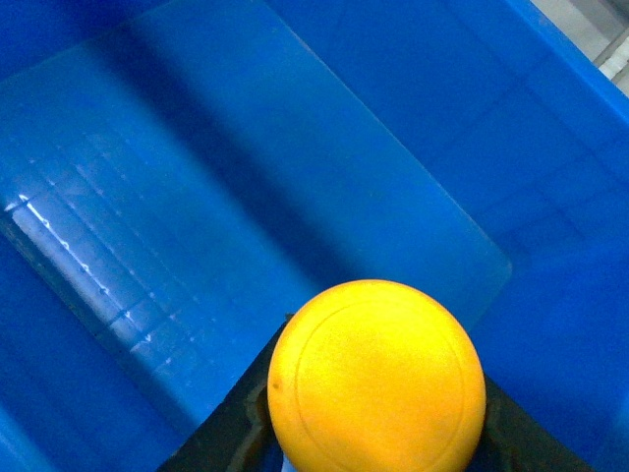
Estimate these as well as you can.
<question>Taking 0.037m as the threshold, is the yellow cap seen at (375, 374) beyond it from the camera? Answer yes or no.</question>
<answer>Yes.</answer>
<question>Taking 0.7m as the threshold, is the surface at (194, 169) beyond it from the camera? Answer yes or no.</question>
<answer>No.</answer>
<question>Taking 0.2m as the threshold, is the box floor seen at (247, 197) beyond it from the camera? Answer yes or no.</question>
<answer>Yes.</answer>
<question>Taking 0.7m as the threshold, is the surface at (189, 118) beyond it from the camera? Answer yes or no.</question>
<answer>No.</answer>
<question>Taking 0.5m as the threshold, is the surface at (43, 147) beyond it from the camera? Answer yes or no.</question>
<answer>No.</answer>
